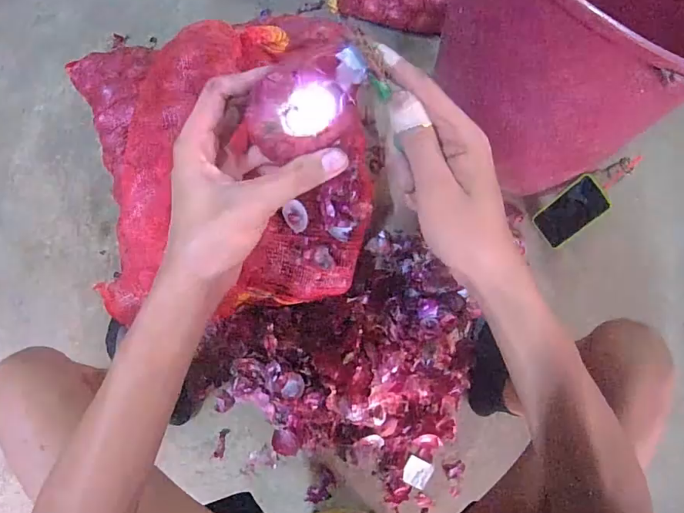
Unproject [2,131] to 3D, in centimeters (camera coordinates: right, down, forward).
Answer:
(-79.7, -34.6, 91.8)

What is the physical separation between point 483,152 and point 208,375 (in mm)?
671

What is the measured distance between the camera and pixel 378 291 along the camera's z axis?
819 mm

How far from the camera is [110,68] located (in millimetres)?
761

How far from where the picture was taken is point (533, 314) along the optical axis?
0.285 metres

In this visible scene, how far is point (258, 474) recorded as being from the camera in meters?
0.769

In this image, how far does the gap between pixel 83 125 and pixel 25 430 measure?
0.823 meters

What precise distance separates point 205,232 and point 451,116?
6.55 inches

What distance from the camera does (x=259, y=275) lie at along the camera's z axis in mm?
740

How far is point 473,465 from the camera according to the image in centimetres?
78.6

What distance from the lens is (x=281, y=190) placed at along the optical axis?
0.948 ft

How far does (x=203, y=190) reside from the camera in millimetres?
286

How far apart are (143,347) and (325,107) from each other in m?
0.185

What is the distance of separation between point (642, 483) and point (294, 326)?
0.597 m

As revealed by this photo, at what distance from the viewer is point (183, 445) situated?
0.777 metres

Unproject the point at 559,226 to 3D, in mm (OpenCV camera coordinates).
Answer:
(423, -71, 858)

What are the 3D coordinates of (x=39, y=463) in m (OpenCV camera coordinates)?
(-0.237, 0.159, 0.295)
